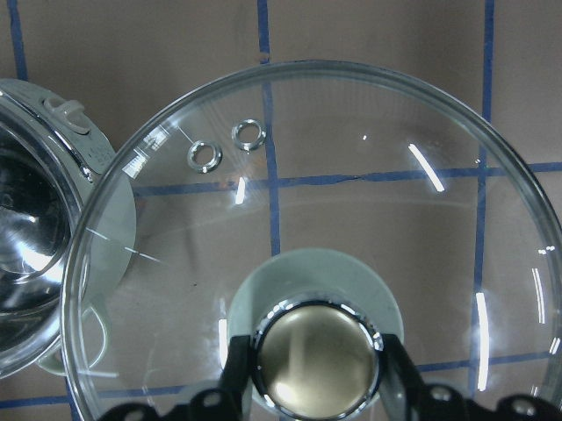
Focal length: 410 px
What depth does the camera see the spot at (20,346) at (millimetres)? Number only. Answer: 322
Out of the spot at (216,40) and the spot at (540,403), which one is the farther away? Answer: spot at (216,40)
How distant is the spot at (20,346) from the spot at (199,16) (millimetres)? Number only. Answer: 335
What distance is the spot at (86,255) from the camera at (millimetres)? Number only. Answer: 199
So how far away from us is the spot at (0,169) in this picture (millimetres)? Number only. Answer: 377
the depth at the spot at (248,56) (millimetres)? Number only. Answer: 411
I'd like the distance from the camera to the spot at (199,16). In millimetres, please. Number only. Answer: 401
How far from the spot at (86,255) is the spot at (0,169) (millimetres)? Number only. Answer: 252
